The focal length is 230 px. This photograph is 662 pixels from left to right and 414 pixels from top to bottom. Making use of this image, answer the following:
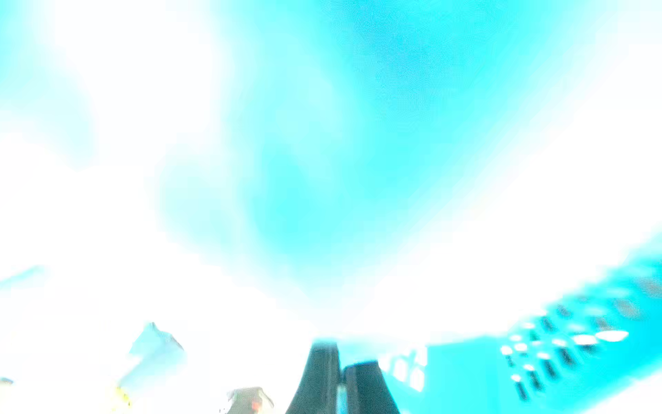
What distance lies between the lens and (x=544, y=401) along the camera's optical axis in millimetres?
186

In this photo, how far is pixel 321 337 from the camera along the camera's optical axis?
191 mm

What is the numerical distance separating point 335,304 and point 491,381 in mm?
165

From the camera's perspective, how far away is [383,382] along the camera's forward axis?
0.06m

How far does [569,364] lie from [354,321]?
0.579ft

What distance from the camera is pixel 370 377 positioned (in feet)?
0.20

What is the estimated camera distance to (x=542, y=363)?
0.19 meters

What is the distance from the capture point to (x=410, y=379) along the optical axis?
0.25m

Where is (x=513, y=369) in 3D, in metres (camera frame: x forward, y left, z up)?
(0.205, -0.163, -0.140)

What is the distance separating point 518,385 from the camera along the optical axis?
0.20 m

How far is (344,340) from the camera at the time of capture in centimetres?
7.6

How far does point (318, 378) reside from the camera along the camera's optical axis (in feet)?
0.20

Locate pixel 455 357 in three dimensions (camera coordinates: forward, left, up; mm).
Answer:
(226, -123, -143)

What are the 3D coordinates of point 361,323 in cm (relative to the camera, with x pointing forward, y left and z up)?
(18.8, -2.6, -9.3)
